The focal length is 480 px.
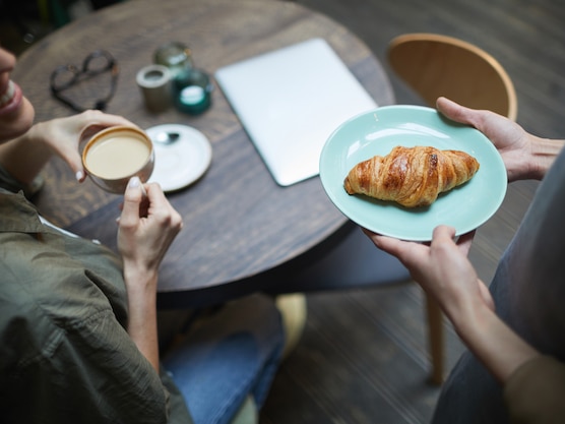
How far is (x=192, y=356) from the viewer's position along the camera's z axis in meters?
1.14

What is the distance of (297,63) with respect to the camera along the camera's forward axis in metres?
1.31

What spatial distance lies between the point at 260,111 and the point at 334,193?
1.58 feet

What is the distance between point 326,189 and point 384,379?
103 centimetres

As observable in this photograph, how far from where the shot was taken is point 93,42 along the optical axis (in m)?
1.44

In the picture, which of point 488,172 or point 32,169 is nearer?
point 488,172

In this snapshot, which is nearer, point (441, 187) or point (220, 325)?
point (441, 187)

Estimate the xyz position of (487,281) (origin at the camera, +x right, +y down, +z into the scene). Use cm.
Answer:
(35, 12, 82)

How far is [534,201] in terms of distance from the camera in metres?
0.62

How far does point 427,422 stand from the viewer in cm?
143

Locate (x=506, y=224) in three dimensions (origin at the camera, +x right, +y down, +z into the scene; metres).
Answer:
(0.41, 0.02, 0.89)

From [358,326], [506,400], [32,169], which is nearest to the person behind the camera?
[506,400]

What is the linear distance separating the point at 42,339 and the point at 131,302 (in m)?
0.23

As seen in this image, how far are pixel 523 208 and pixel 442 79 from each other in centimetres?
66

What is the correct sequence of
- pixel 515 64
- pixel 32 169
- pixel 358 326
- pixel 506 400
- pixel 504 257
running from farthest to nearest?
pixel 515 64
pixel 358 326
pixel 32 169
pixel 504 257
pixel 506 400

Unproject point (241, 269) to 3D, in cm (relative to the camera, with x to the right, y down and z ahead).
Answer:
(-8, 12, 100)

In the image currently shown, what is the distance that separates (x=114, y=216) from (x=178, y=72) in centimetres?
45

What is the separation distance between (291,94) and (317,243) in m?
0.43

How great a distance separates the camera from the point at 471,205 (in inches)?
31.7

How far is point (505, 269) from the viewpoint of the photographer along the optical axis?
0.73 m

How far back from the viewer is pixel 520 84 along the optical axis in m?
2.45

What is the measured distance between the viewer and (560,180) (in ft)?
1.75

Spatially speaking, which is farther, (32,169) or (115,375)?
(32,169)
